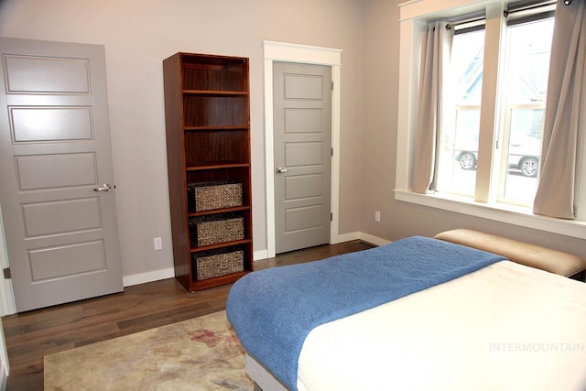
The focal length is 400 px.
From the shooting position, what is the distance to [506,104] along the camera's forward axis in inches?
140

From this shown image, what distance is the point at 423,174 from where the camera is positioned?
4168mm

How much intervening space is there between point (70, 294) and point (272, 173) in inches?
85.7

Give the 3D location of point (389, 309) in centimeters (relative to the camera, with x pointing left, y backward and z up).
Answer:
(-43, -178, -51)

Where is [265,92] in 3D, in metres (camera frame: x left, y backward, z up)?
(0.28, -4.16, 1.08)

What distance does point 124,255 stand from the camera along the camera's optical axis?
143 inches

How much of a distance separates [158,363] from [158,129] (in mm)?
2052

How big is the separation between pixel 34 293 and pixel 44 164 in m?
1.03

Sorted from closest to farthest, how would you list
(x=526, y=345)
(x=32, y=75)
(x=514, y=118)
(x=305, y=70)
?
1. (x=526, y=345)
2. (x=32, y=75)
3. (x=514, y=118)
4. (x=305, y=70)

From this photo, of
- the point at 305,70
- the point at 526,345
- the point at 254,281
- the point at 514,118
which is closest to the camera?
the point at 526,345

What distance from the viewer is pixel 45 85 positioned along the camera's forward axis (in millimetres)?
3020

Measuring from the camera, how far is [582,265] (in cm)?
284

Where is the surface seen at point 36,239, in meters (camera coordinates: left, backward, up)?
(2.02, -3.14, -0.35)

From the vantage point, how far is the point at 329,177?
15.7 ft

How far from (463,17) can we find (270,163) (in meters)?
2.36

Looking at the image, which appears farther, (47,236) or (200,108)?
(200,108)

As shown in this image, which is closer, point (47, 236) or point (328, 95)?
point (47, 236)

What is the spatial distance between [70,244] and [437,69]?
12.1 ft

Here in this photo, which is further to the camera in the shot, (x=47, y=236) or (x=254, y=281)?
(x=47, y=236)

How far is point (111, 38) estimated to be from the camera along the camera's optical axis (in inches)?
132

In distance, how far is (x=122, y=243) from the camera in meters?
3.62

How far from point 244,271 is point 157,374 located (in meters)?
1.60

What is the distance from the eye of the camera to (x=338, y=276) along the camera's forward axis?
2137 mm
